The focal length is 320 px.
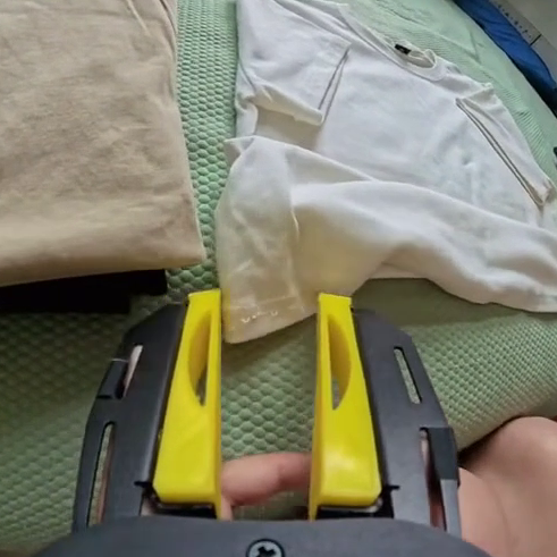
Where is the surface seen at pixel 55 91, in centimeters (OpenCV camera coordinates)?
(-10.9, -9.6, 12.0)

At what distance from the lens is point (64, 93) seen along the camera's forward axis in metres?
0.123

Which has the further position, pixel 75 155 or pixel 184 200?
pixel 184 200

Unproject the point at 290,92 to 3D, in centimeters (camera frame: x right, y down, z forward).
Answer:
(1.1, -16.6, 25.9)

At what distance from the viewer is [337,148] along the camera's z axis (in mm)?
262

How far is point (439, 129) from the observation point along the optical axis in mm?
341

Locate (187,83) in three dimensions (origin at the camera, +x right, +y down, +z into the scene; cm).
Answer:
(-7.3, -16.1, 23.0)

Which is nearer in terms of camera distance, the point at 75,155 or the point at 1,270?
the point at 1,270

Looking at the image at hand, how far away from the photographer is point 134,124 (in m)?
0.143

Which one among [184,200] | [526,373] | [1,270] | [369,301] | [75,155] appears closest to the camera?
[1,270]

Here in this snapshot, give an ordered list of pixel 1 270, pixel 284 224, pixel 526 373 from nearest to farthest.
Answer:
pixel 1 270 < pixel 284 224 < pixel 526 373

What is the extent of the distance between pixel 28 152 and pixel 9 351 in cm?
10.7

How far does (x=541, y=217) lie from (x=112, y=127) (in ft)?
1.701

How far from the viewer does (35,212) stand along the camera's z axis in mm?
110

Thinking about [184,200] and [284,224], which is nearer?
[184,200]

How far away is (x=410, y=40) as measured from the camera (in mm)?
446

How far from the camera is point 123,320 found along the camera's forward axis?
0.170 meters

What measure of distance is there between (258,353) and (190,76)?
230 millimetres

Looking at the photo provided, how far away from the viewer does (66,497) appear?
128 millimetres

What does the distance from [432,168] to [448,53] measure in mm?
446

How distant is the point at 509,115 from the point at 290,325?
568 mm

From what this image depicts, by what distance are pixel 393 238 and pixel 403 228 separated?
16 mm

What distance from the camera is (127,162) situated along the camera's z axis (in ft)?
0.452
